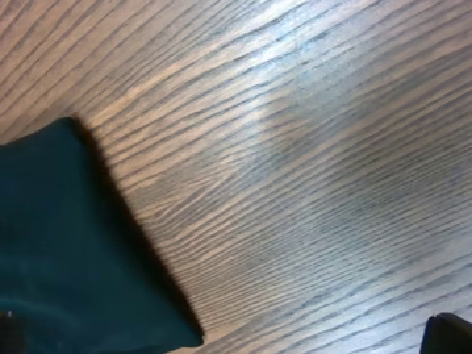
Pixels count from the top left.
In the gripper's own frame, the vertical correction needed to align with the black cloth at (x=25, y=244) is 0.088 metres down.
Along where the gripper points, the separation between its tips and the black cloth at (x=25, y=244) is 0.169 metres.
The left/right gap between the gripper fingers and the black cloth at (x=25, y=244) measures 0.133 metres left.
